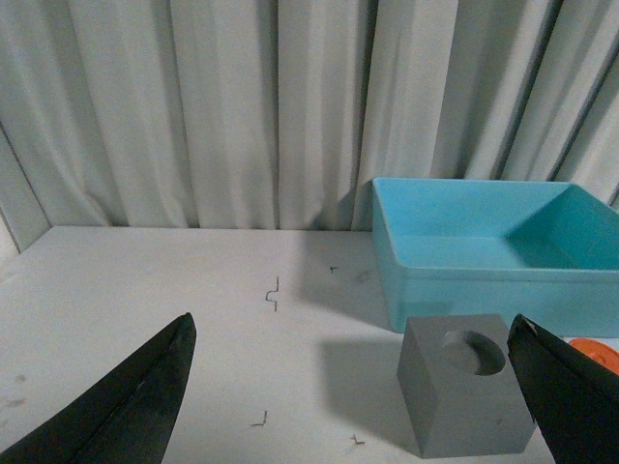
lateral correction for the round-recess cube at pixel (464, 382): Right.
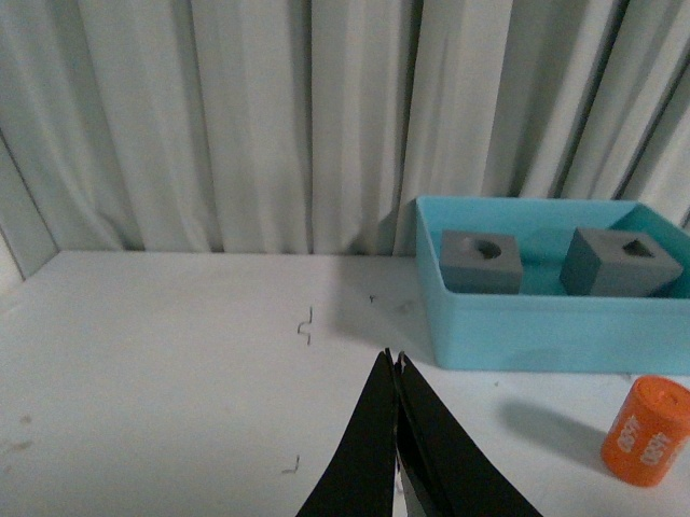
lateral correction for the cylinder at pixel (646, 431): Right.
